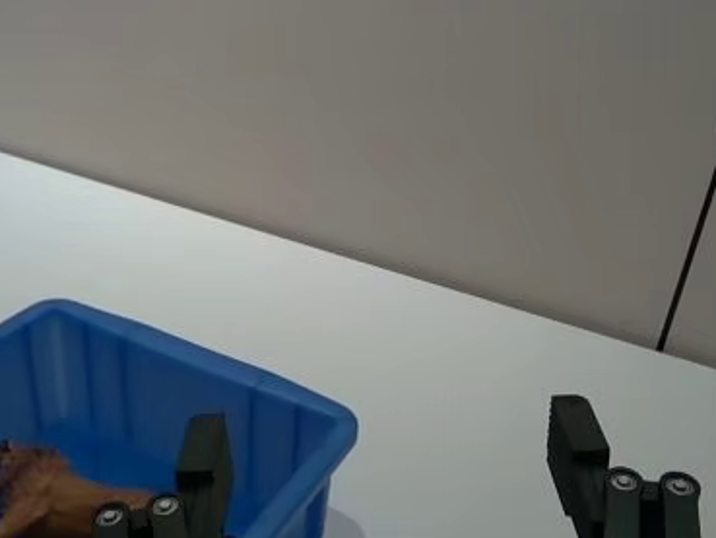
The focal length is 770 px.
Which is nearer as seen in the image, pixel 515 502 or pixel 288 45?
pixel 515 502

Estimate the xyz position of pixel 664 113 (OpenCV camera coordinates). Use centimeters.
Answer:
(19.2, -9.8, 47.2)

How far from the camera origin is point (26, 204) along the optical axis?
627 mm

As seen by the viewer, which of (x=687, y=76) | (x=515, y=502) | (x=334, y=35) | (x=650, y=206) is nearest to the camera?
(x=515, y=502)

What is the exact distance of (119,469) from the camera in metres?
0.387

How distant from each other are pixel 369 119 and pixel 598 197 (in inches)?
6.76

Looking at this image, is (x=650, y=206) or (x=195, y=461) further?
(x=650, y=206)

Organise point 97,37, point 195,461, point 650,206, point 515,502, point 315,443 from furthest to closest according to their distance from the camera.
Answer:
point 97,37, point 650,206, point 515,502, point 315,443, point 195,461

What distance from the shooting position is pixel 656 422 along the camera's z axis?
0.466m

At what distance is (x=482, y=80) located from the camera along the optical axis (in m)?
0.511

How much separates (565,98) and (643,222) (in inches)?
3.87

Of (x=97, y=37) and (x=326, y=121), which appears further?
(x=97, y=37)

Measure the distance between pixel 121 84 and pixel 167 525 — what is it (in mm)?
556

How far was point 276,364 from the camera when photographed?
483mm

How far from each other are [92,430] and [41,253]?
21.0 centimetres

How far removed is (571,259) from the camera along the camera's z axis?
1.769ft

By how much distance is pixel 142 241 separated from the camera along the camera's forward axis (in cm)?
59.4

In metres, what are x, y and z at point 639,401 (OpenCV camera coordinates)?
(0.177, 0.083, 0.481)

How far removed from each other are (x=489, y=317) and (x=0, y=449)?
12.83 inches

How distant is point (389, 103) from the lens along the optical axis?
21.49 inches

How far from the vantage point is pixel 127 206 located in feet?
2.104

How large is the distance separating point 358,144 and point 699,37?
9.56 inches

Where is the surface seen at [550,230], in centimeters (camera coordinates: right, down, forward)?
(13.5, -2.8, 53.6)
